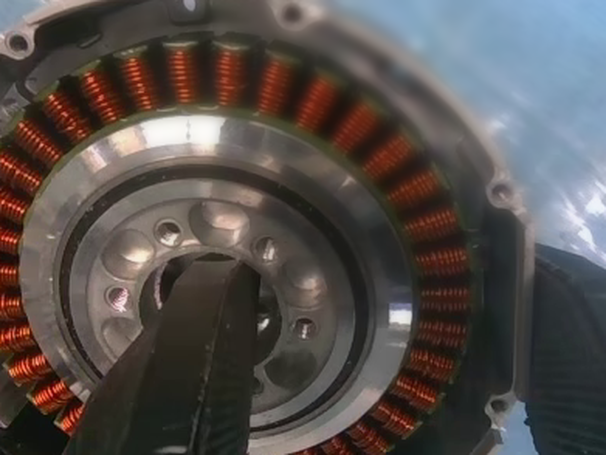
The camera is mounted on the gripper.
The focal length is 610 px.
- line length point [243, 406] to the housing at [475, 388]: 0.039 m
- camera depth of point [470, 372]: 0.101 m
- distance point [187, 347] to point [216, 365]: 0.004 m
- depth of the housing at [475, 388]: 0.100 m
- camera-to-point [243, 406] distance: 0.087 m
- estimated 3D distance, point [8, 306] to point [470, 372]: 0.078 m
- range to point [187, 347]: 0.075 m
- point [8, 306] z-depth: 0.103 m
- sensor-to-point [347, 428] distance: 0.106 m
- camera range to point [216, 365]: 0.074 m
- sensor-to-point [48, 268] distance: 0.097 m
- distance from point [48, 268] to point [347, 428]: 0.056 m
